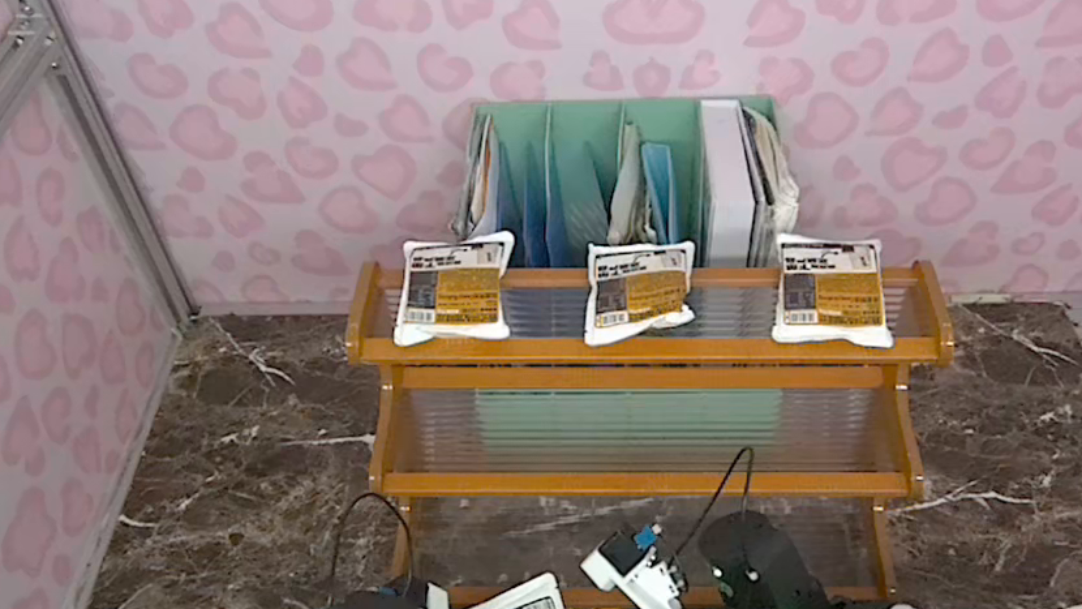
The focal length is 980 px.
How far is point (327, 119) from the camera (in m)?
1.075
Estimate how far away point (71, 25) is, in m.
0.978
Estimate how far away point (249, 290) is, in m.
1.271
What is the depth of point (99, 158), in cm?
106.2
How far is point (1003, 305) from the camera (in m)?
1.246
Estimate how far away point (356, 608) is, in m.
0.648
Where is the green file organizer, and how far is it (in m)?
(717, 176), 0.976 m
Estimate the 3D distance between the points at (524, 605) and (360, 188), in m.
0.562
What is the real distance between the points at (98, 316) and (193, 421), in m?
0.159
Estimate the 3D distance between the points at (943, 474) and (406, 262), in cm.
62.8
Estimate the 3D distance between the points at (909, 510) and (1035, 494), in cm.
14.2
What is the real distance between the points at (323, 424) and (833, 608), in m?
0.644
